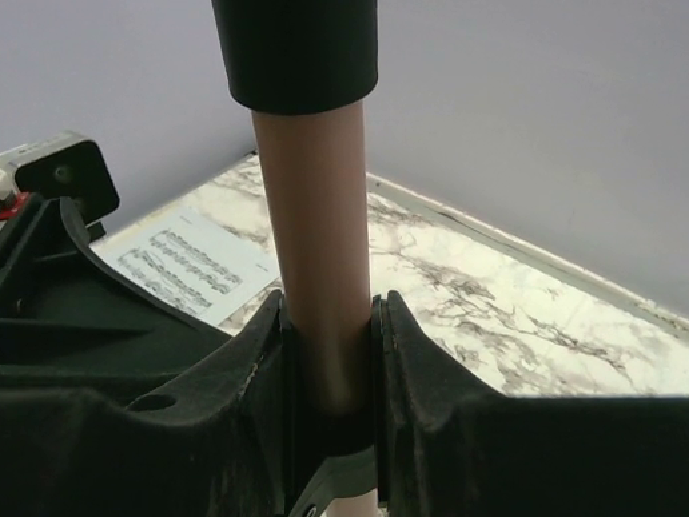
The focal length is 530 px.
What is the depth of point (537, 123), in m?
0.555
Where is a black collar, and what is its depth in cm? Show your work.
Pixel: (290, 6)
Endpoints: (214, 14), (377, 14)
Apparent size = 377 - 214 = 163 px
True size ≈ 2.3 cm
Depth = focal length * true size / apparent size = 530 * 2.3 / 163 = 7.5 cm
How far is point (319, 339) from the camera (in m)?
0.109
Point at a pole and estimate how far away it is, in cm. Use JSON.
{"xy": [317, 246], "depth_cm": 9.6}
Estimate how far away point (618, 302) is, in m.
0.574
